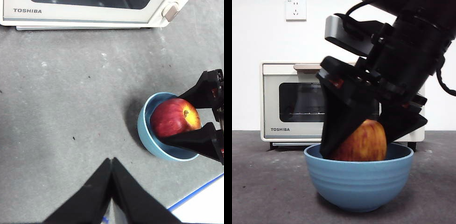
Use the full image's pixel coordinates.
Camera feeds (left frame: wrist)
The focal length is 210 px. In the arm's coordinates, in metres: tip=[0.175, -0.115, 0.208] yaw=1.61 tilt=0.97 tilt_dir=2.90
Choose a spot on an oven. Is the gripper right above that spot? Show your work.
Oven: pixel (85, 12)
Spot straight below the gripper: (55, 208)
Error right in the picture ≈ -0.005 m, ignoring height (the point only appears right of the landing spot because of the viewpoint)
Error up in the picture ≈ 0.305 m
Picture right, in the arm's axes = (cos(yaw), sin(yaw)) = (cos(1.61), sin(1.61)) = (-0.039, 0.999)
Picture up, in the arm's axes = (-sin(yaw), cos(yaw)) = (-0.999, -0.039)
Move = error right * picture right + error up * picture up = -0.005 * (-0.039, 0.999) + 0.305 * (-0.999, -0.039) = (-0.304, -0.017) m
Target = tip + move = (0.175, -0.115) + (-0.304, -0.017) = (-0.129, -0.132) m
Length of the move = sqrt((-0.304)^2 + (-0.017)^2) = 0.304 m
Lined up (within 0.02 m)? 0.304 >= 0.02, so no
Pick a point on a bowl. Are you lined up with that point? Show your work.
Bowl: pixel (146, 135)
Spot straight below the gripper: (55, 208)
Error right in the picture ≈ 0.119 m
Error up in the picture ≈ 0.106 m
Picture right, in the arm's axes = (cos(yaw), sin(yaw)) = (cos(1.61), sin(1.61)) = (-0.039, 0.999)
Picture up, in the arm's axes = (-sin(yaw), cos(yaw)) = (-0.999, -0.039)
Move = error right * picture right + error up * picture up = 0.119 * (-0.039, 0.999) + 0.106 * (-0.999, -0.039) = (-0.111, 0.115) m
Target = tip + move = (0.175, -0.115) + (-0.111, 0.115) = (0.064, 0.000) m
Length of the move = sqrt((-0.111)^2 + 0.115^2) = 0.160 m
Lined up (within 0.02 m)? 0.160 >= 0.02, so no
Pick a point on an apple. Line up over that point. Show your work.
Apple: pixel (173, 116)
Spot straight below the gripper: (55, 208)
Error right in the picture ≈ 0.150 m
Error up in the picture ≈ 0.128 m
Picture right, in the arm's axes = (cos(yaw), sin(yaw)) = (cos(1.61), sin(1.61)) = (-0.039, 0.999)
Picture up, in the arm's axes = (-sin(yaw), cos(yaw)) = (-0.999, -0.039)
Move = error right * picture right + error up * picture up = 0.150 * (-0.039, 0.999) + 0.128 * (-0.999, -0.039) = (-0.134, 0.145) m
Target = tip + move = (0.175, -0.115) + (-0.134, 0.145) = (0.041, 0.030) m
Length of the move = sqrt((-0.134)^2 + 0.145^2) = 0.197 m
Already lined up (within 0.02 m)? 0.197 >= 0.02, so no
